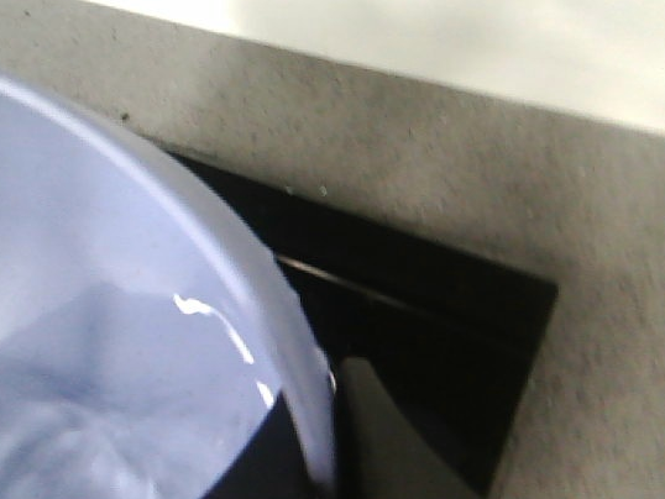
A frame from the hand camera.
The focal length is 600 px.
the point at 77,172 distance from lens ... 0.129 m
the point at 219,156 depth value ... 0.444 m
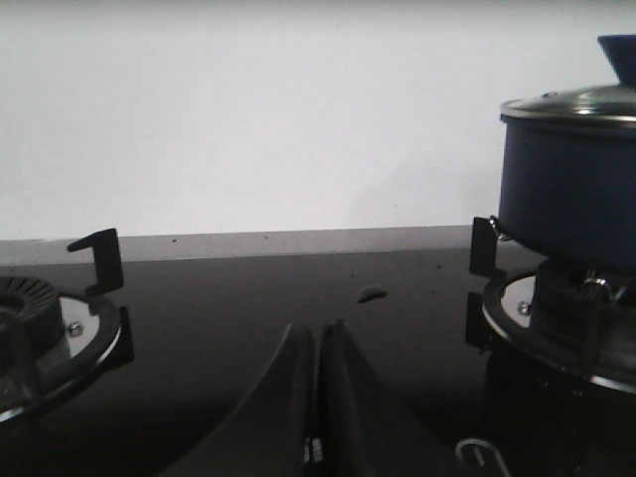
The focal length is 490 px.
the point at 123,123 distance from lens ... 0.531 m
the point at 385,99 depth value ... 0.541 m
